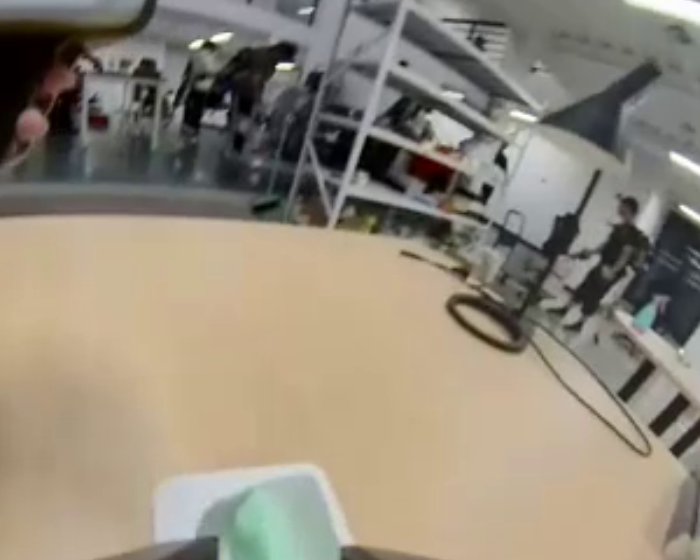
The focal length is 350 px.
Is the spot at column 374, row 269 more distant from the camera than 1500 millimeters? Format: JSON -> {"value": false}
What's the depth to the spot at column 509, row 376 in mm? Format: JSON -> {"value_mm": 470}
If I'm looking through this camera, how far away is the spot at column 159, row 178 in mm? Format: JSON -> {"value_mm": 2491}
